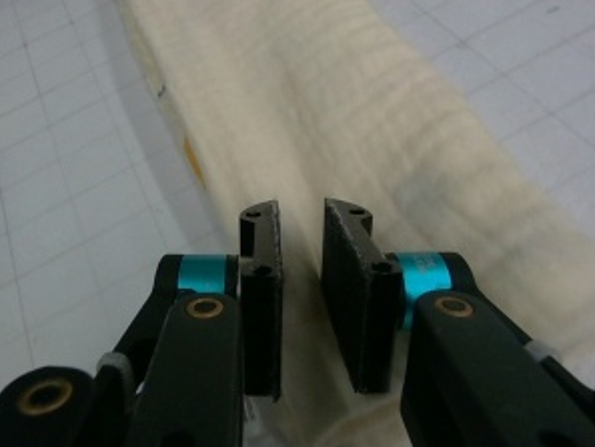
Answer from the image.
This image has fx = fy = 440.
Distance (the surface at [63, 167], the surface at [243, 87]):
7.2 cm.
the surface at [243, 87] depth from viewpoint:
15.7 cm.
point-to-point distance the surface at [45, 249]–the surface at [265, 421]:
9.4 cm.
